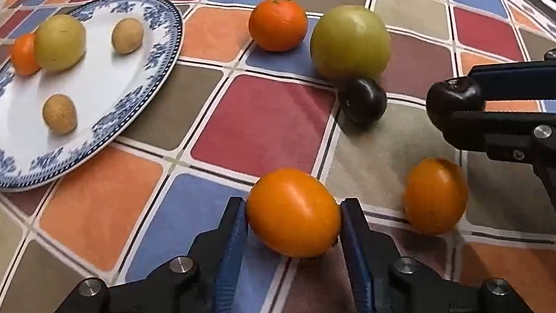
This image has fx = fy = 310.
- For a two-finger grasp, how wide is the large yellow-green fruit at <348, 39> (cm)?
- 5 cm
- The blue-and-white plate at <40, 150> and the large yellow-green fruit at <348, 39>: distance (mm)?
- 211 mm
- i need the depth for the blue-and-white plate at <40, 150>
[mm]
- 161 mm
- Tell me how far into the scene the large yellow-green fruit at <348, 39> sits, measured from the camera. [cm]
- 16 cm
